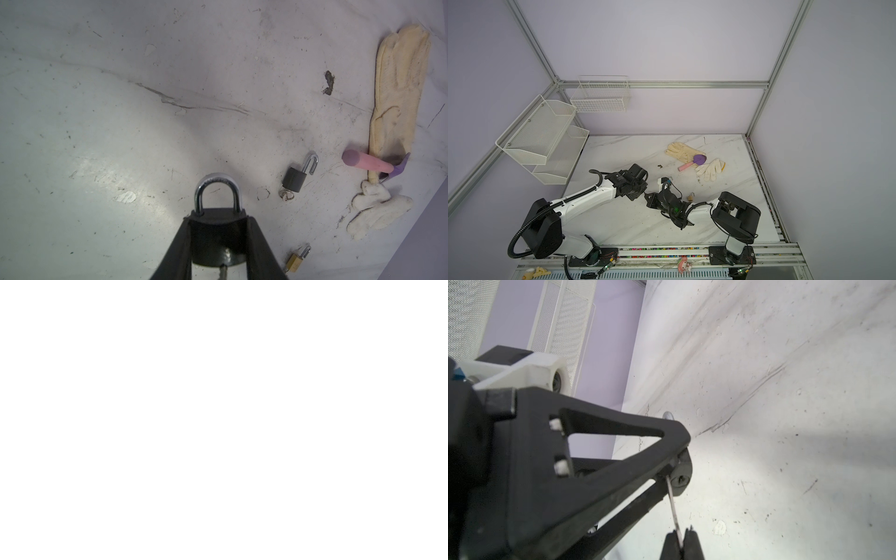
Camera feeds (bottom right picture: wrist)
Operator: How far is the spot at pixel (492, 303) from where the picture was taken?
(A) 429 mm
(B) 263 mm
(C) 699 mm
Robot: (A)
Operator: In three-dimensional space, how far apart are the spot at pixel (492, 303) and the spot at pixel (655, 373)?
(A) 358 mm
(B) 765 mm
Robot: (A)
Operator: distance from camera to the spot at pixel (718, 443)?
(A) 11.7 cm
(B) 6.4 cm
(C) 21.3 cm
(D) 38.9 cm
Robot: (C)
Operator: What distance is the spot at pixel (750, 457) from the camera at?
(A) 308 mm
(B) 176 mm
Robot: (B)
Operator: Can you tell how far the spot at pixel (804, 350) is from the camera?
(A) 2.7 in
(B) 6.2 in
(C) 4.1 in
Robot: (B)
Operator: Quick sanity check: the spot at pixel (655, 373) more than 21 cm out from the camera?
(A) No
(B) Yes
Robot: (B)
